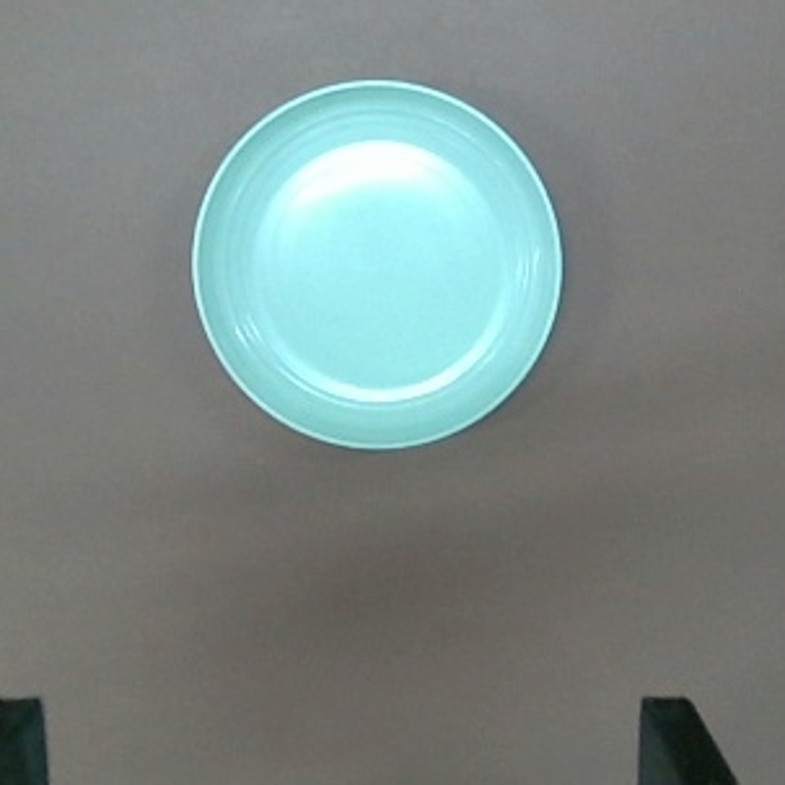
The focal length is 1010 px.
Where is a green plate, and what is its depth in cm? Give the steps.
Pixel: (376, 237)
Endpoints: (246, 134), (506, 394)
Apparent size = sqrt((506 - 246)^2 + (394 - 134)^2) = 368 px
Real size: about 19.9 cm
Depth = focal length * real size / apparent size = 1010 * 19.9 / 368 = 54.6 cm
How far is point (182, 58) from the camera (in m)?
0.547
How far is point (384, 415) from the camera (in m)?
0.562
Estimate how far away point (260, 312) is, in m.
0.558
